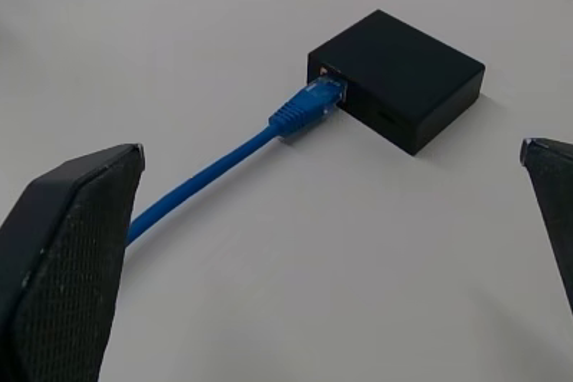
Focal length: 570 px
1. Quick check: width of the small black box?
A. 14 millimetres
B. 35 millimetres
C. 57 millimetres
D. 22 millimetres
C
